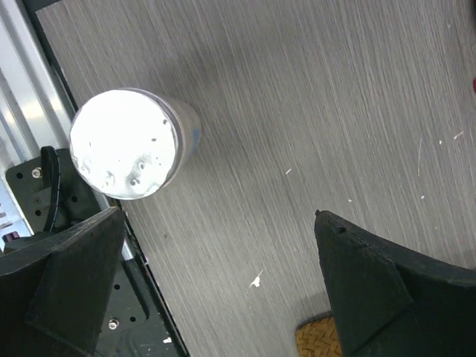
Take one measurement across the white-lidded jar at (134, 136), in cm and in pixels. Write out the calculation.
Actual span ≈ 5.6 cm
Endpoints: (118, 198), (146, 91)
Apparent span = √((146 - 118)² + (198 - 91)²) = 111 px
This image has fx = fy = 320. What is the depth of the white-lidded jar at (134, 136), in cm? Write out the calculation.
Distance = focal length · actual span / apparent span = 320 · 5.6 / 111 = 16.1 cm
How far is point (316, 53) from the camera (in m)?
0.29
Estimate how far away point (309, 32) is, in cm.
29.0
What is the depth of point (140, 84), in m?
0.30
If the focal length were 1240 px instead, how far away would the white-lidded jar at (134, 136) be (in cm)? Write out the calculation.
Distance = focal length · actual span / apparent span = 1240 · 5.6 / 111 = 62.6 cm
